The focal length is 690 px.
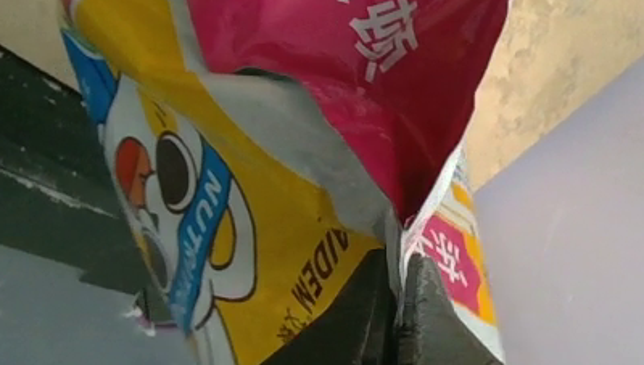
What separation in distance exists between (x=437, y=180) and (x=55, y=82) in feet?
1.06

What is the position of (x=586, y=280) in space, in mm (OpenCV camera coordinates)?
(306, 115, 768)

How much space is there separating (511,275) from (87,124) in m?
0.54

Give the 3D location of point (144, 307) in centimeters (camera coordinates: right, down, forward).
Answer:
(-14.8, 10.7, 63.1)

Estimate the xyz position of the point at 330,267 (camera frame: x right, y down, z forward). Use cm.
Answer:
(0.3, 2.0, 16.2)

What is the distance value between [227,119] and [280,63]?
2.1cm

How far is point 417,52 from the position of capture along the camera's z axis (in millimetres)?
161

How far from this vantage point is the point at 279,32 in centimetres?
15.6

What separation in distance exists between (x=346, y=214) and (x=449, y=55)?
45mm

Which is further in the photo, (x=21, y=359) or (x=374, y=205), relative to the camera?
(x=21, y=359)

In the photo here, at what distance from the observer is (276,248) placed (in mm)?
172

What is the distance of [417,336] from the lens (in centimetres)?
9.7

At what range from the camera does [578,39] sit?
2.254 ft

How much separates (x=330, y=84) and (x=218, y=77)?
2.8cm

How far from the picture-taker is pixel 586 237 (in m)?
0.78

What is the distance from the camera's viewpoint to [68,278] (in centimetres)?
54.7

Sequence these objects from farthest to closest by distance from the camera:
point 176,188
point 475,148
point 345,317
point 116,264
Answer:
point 475,148 → point 116,264 → point 176,188 → point 345,317

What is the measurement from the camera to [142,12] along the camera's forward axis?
0.18 meters

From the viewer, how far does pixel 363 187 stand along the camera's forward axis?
0.15m

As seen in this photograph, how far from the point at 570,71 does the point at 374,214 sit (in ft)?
2.15

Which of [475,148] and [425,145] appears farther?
[475,148]

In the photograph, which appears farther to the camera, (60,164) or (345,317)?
(60,164)

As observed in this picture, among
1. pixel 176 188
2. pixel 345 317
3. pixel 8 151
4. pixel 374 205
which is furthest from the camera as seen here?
pixel 8 151
